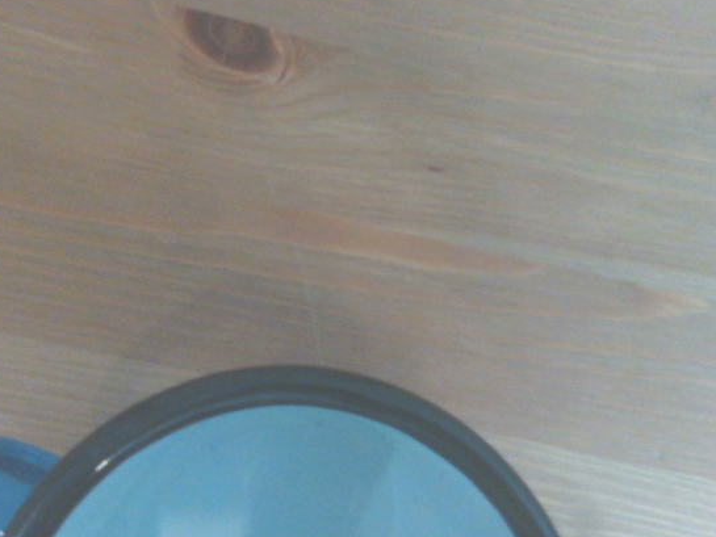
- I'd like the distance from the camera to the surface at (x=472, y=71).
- 21.7cm
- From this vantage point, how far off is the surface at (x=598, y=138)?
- 21.7cm
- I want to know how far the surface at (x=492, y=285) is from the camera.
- 20.8cm
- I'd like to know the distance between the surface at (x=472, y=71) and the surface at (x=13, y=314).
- 13.3cm
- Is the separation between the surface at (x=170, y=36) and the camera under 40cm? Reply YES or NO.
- YES
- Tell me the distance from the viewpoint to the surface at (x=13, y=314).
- 19.4cm
